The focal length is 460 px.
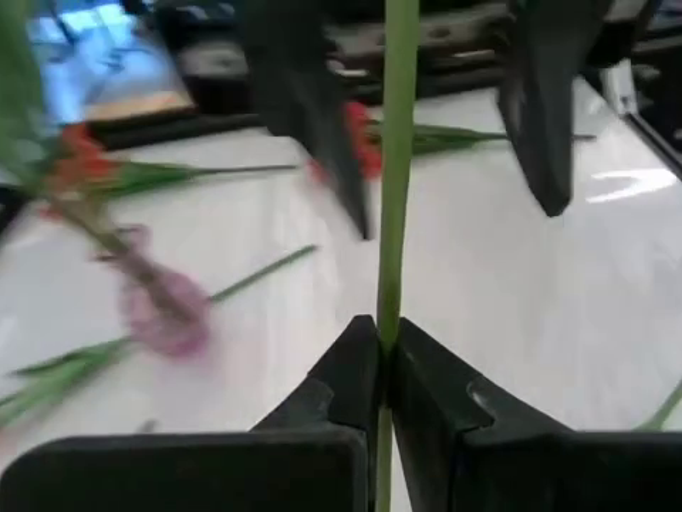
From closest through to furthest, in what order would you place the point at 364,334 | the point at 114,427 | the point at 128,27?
the point at 364,334 → the point at 114,427 → the point at 128,27

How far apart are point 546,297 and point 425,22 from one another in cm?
24.6

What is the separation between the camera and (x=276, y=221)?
46.7cm

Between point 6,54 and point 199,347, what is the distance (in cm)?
23.2

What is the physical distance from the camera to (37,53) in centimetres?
21.3

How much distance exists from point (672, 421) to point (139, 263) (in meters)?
0.344

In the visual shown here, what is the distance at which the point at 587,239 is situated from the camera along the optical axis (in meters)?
0.380

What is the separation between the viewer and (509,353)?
316mm

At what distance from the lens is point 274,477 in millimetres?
36

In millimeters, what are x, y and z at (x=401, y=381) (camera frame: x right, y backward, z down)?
(11, -84, 23)

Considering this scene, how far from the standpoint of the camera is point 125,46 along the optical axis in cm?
350.4

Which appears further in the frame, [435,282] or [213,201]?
[213,201]

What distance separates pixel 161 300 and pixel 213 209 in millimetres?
191

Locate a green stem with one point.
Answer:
(394,169)

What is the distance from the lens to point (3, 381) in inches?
14.68

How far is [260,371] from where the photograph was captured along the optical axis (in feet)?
1.115

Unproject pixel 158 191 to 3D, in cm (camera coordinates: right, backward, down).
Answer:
(-21.7, -54.5, -7.7)

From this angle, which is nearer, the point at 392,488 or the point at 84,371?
the point at 392,488
